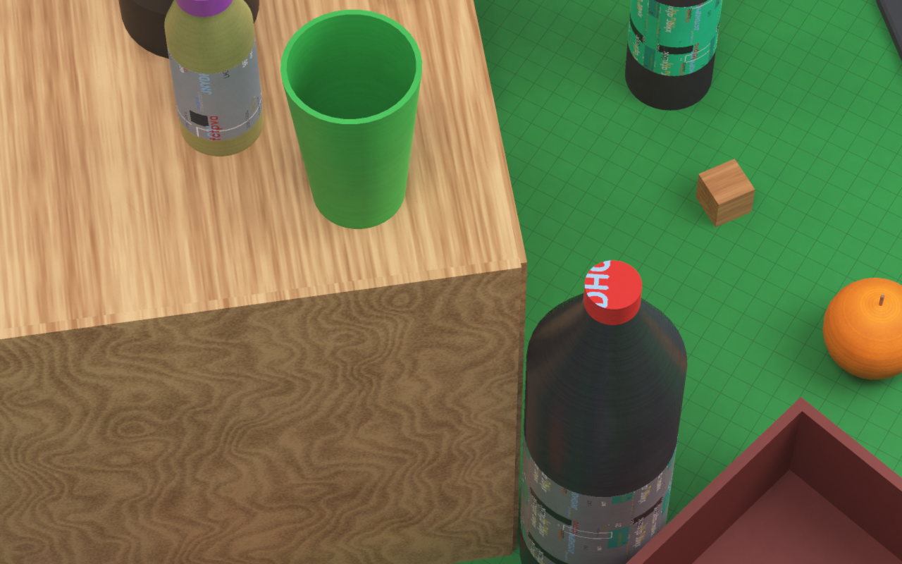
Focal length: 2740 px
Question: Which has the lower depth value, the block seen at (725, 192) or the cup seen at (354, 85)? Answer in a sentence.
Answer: The closer one is the cup.

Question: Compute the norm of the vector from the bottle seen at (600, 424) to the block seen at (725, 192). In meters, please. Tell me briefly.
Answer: Best guess: 0.37 m.

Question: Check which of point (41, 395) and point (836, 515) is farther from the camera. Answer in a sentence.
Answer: Point (836, 515) is further away.

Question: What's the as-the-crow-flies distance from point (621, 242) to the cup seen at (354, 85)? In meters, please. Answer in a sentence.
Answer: It's about 0.45 m.

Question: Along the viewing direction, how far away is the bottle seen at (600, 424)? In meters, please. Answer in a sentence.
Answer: I'd say 1.47 m.

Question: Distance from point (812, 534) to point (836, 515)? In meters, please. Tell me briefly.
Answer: Just about 0.02 m.

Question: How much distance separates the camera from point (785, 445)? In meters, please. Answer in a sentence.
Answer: It's about 1.68 m away.

